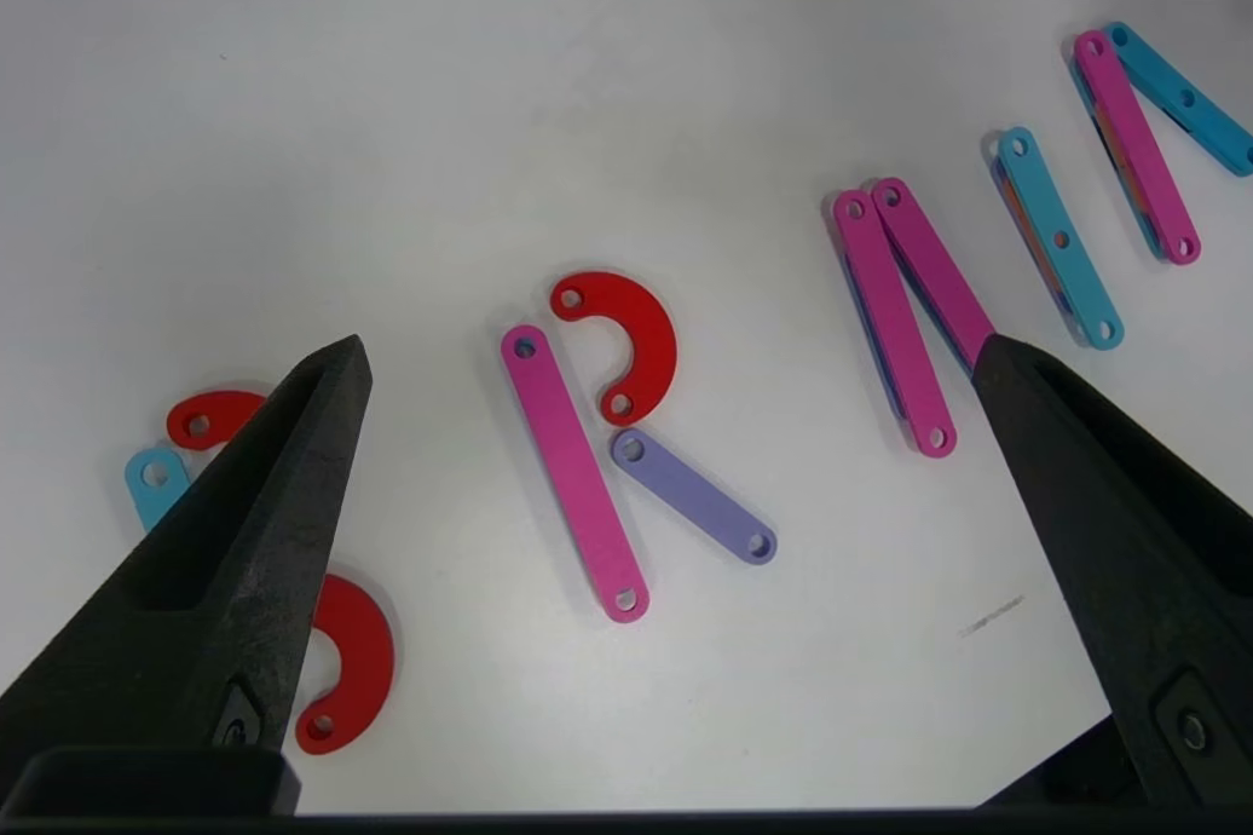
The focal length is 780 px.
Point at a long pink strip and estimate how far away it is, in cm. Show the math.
Pixel: (1122, 125)
Edges: (1082, 34), (1185, 264)
Span in pixels = sqrt((1185 - 1082)^2 + (264 - 34)^2) = 252 px
Physical span: about 12.8 cm
Distance from the camera = focal length * physical span / span in pixels = 780 * 12.8 / 252 = 39.6 cm
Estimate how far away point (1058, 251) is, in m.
0.38
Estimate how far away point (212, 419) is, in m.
0.30
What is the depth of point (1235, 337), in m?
0.41
